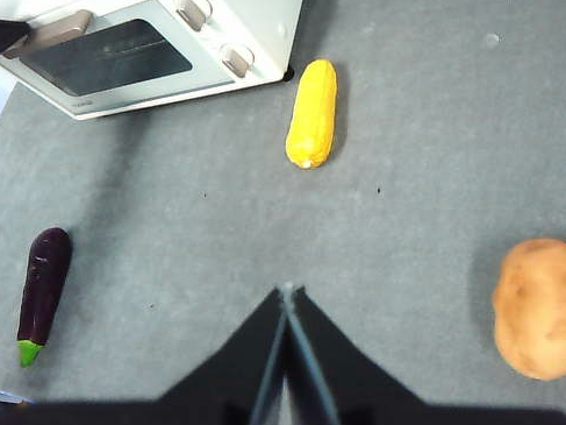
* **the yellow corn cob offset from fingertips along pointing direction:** 407 millimeters
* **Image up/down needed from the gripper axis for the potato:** down
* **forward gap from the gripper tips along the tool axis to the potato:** 163 millimeters
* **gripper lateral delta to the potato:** right by 158 millimeters
